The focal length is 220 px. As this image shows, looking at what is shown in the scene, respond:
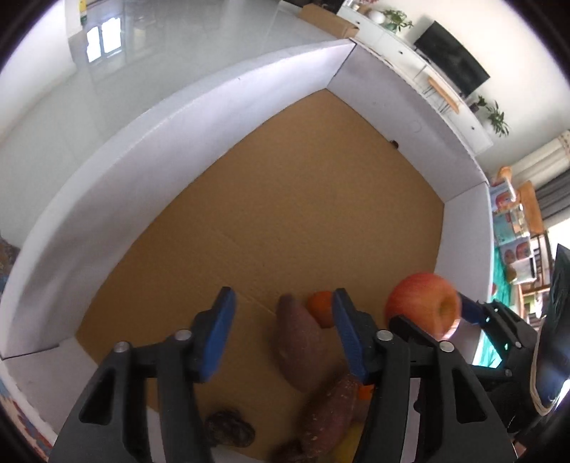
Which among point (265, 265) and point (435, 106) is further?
point (435, 106)

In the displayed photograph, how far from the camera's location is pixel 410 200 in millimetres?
268

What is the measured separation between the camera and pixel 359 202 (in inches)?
9.11

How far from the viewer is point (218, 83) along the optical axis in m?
0.101

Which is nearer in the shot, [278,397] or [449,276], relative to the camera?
[278,397]

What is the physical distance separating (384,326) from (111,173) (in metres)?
0.257

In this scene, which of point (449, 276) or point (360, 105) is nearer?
point (449, 276)

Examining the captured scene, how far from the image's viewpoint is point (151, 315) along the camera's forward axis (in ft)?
0.452

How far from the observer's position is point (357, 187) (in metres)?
0.237

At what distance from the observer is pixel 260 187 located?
19.6 cm

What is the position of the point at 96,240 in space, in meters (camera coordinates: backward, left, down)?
(-0.095, 0.109, 0.003)

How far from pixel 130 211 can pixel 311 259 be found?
15.0 cm

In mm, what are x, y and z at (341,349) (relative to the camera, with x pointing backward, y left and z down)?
(-179, -54, 104)

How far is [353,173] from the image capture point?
24.1 centimetres

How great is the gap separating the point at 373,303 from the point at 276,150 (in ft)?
0.610

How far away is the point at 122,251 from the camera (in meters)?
0.134

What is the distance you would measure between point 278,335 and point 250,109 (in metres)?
0.181

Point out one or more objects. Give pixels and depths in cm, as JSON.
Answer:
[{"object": "purple-brown sweet potato", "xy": [299, 342], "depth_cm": 14.1}, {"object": "small orange fruit", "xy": [320, 308], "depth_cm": 16.0}]
